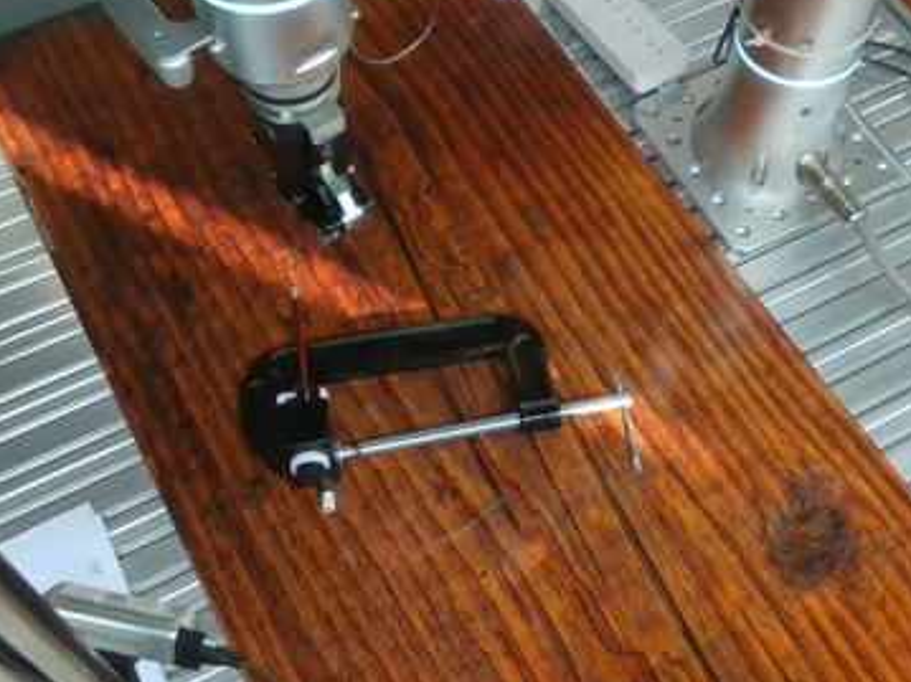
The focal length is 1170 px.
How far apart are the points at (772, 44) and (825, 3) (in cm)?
7.3
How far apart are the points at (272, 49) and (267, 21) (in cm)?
2.3
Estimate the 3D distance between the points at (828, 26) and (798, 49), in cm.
3.7
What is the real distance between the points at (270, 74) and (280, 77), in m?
0.007
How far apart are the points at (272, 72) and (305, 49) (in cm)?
2.8
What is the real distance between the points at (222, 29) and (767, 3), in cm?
53.5
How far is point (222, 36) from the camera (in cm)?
73.4
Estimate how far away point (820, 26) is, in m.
1.044
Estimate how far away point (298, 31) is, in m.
0.728
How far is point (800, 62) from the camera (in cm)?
108.4
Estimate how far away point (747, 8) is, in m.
1.092
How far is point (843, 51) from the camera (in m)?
1.079
